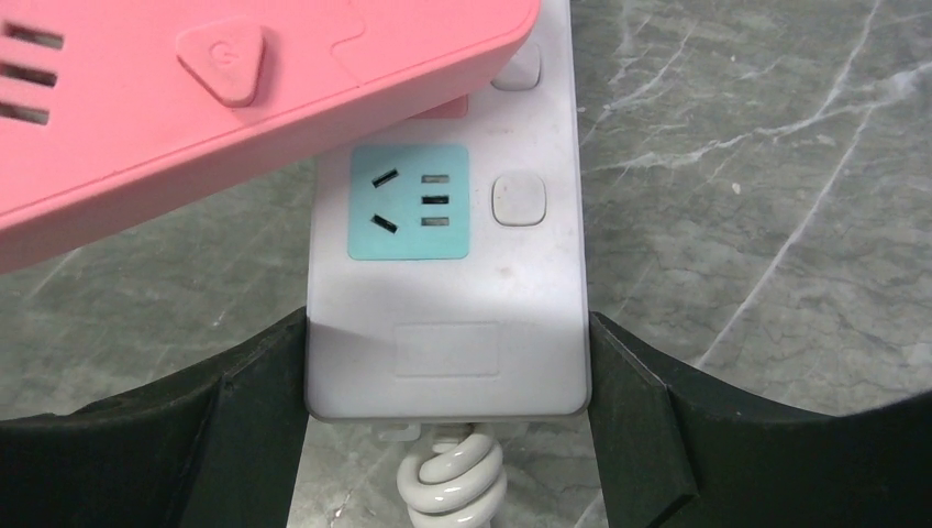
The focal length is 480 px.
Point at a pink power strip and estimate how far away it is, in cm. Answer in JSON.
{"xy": [169, 96], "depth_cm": 8.3}
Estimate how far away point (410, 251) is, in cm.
12.8
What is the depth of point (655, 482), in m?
0.089
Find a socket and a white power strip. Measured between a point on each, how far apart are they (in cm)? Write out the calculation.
Socket: pixel (409, 187), depth ≈ 13.1 cm
White power strip: pixel (447, 308), depth ≈ 12.6 cm
Offset in the image plane ≈ 3.4 cm
Depth offset = 13.1 - 12.6 = 0.5 cm
Distance = √(offset in the image plane² + depth offset²) = √(3.4² + 0.5²) = 3.4 cm
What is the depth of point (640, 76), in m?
0.249
